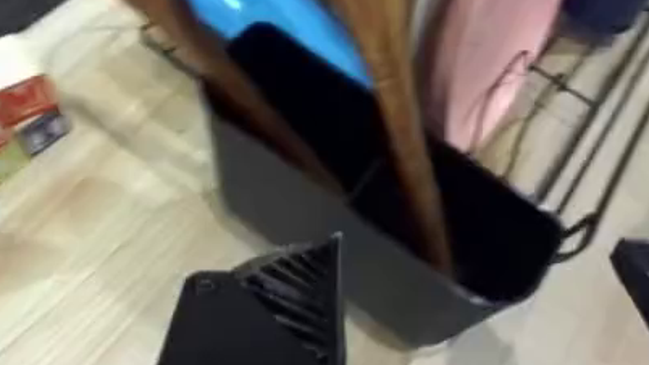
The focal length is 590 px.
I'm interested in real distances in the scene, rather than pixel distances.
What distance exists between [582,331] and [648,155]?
160 mm

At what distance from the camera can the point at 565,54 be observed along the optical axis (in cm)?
46.6

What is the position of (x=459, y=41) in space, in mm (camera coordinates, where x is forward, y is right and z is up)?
(281, 65, 67)

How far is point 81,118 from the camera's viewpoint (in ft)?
1.204

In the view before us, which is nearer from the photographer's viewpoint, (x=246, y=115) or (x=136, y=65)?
(x=246, y=115)

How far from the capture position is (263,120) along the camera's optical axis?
0.251 metres

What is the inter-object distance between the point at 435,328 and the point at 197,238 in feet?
0.504

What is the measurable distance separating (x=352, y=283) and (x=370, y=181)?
0.055 metres

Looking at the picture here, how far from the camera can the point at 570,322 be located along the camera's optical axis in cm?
35.2

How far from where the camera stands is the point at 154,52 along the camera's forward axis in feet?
1.312

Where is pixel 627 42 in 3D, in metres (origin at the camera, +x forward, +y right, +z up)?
(0.487, 0.254, 0.117)

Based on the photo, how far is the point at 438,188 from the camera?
26.7cm

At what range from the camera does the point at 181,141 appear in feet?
1.216

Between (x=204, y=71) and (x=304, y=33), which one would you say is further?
(x=304, y=33)

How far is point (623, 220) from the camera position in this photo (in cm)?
39.6

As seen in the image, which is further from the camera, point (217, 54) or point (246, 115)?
point (246, 115)

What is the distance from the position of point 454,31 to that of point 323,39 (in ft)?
0.237

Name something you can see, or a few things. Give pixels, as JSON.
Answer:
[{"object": "utensil holder", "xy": [370, 215]}]
